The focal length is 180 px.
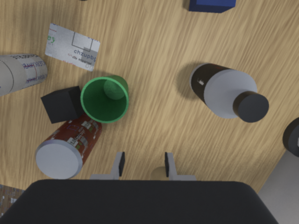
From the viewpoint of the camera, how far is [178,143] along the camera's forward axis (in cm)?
38.2

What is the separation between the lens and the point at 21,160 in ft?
1.305

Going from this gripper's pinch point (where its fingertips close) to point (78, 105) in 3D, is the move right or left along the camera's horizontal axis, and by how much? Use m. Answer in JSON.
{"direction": "left", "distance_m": 0.121}

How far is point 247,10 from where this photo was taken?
29.9cm

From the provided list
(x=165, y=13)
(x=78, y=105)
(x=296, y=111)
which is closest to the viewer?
(x=165, y=13)

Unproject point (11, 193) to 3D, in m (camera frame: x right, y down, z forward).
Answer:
(-0.981, 0.581, 1.317)

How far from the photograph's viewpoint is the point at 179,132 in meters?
0.374

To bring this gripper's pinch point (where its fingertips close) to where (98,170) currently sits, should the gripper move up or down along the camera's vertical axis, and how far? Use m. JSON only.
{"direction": "down", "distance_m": 0.091}

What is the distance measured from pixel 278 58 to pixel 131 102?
0.273m

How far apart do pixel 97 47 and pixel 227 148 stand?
1.061 ft

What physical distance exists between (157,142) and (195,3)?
253 mm

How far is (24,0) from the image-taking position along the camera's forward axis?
296mm

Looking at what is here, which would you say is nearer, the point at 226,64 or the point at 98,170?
the point at 226,64

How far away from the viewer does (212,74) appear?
0.245 m

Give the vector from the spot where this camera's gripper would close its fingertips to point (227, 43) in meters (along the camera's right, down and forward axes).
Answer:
(0.137, -0.155, 0.162)

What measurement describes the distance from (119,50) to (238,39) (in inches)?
8.11

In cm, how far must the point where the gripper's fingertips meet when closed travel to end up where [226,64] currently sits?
25.5

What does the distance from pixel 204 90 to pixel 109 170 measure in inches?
10.93

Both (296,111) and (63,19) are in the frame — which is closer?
(63,19)

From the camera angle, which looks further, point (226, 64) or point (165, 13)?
point (226, 64)

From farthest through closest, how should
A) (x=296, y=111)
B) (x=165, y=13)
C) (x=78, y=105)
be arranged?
(x=296, y=111), (x=78, y=105), (x=165, y=13)

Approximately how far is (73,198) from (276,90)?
0.386m

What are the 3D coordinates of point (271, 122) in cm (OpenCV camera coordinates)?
(24.1, 2.1, 36.5)

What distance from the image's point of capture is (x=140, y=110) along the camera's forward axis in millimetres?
358

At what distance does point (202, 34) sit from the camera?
31.2 cm

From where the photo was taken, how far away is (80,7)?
299 millimetres

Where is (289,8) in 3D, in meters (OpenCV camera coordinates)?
(0.226, -0.168, 0.298)
